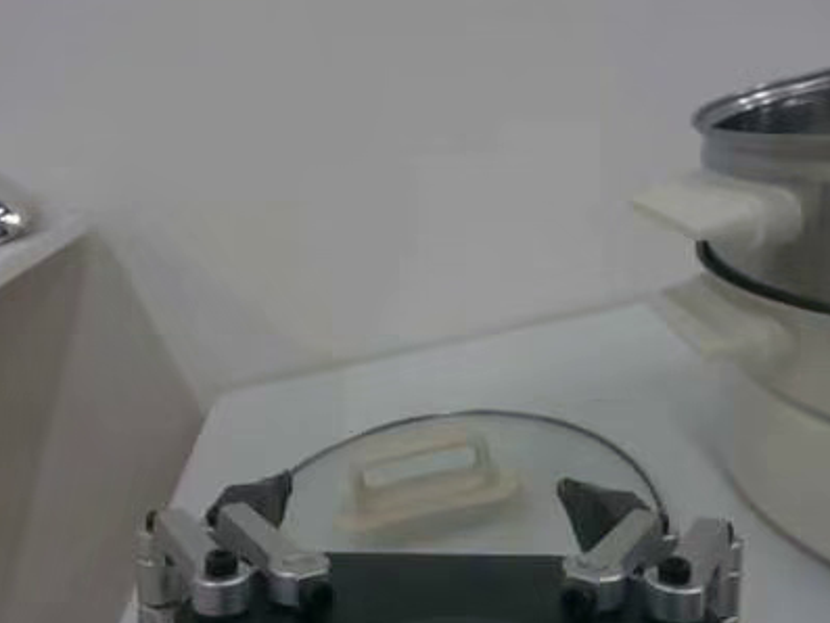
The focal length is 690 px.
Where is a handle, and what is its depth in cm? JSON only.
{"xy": [730, 212], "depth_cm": 29.4}
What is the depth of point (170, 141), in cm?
62.8
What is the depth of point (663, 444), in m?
0.47
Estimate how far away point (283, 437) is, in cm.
59.0
